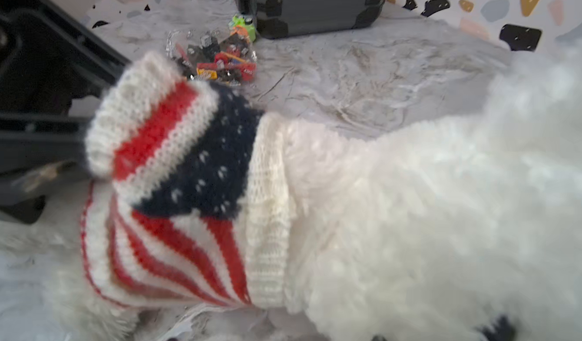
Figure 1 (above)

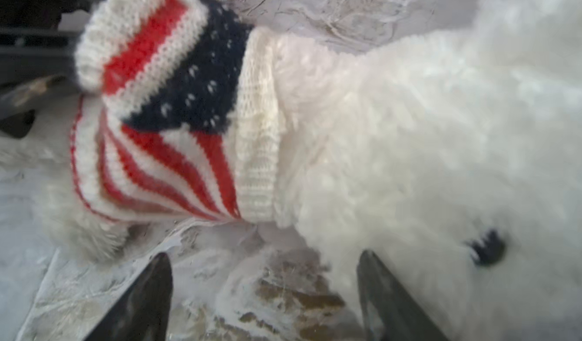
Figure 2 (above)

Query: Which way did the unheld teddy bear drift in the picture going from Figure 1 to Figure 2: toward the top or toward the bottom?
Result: Toward the top.
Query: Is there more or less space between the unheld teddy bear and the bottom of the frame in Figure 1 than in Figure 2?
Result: Less.
